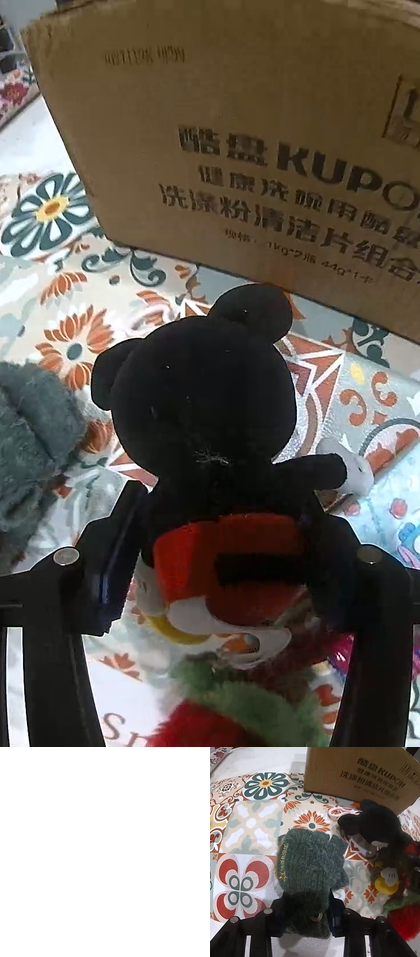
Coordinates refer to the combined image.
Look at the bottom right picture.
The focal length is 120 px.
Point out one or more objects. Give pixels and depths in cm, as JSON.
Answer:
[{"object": "green knit glove", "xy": [309, 867], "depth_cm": 9.4}, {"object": "patterned tile cloth", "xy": [233, 830], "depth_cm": 14.2}]

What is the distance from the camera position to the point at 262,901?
0.120m

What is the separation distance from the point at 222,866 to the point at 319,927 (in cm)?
14.5

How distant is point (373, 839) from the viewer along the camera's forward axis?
13.2 cm

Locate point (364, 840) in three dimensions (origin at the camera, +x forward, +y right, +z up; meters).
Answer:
(0.181, 0.081, 0.019)

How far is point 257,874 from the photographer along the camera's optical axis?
0.130m

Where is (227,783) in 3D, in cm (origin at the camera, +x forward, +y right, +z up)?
(17.3, -19.4, 16.4)

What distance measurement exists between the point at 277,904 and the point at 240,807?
0.169 metres

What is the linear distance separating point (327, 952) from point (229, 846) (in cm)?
20.4

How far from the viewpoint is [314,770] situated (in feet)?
0.471

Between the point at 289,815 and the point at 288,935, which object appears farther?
the point at 289,815

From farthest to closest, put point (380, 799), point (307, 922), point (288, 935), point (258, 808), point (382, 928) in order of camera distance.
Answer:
point (380, 799), point (258, 808), point (288, 935), point (307, 922), point (382, 928)

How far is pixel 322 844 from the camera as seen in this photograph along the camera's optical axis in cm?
11.4

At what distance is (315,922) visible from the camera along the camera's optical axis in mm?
89

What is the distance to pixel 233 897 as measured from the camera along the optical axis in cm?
11.3

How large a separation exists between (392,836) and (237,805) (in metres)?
0.240

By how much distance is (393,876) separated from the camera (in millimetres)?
117

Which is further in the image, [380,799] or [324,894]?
[380,799]
